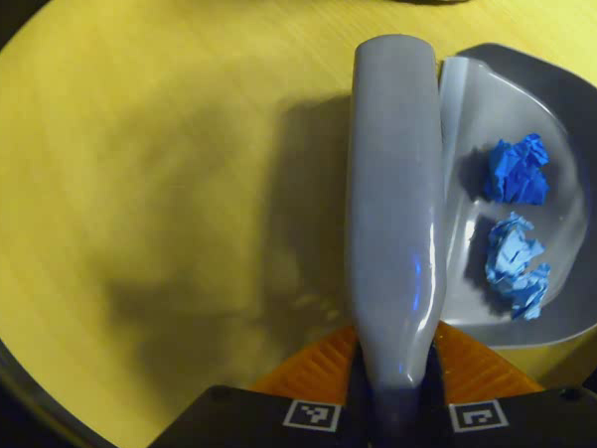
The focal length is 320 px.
Prompt: Which of the point at (450, 370) and the point at (548, 276) is at the greater distance from the camera? Answer in JSON.
Response: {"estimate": "point at (548, 276)"}

Prompt: Which of the point at (455, 99) and the small grey broom located at (392, 195) is at the greater distance from the camera? Answer in JSON.
Response: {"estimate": "point at (455, 99)"}

Prompt: What's the camera's distance to the point at (269, 184) (inches)? Answer in JSON.
Response: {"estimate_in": 7.5}

Prompt: i need the depth for the point at (148, 284)
(Unit: inches) Answer in JSON.
Response: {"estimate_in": 7.9}

Prompt: Is the point at (490, 74) less than 12 inches from the camera? Answer in JSON.
Response: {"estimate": true}

Prompt: Report the depth value at the point at (234, 177). (Unit: inches) Answer in JSON.
Response: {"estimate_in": 7.5}

